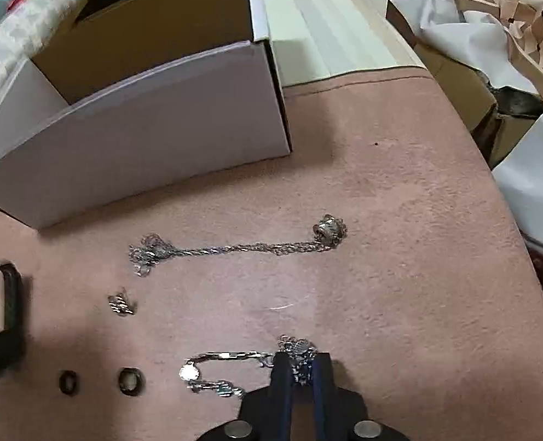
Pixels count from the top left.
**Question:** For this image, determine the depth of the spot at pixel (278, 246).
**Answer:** around 151mm

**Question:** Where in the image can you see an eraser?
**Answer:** no eraser visible

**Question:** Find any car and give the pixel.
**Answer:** can't see any car

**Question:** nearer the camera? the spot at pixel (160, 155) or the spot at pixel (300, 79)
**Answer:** the spot at pixel (160, 155)

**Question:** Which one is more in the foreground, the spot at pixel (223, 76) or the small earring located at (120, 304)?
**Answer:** the spot at pixel (223, 76)

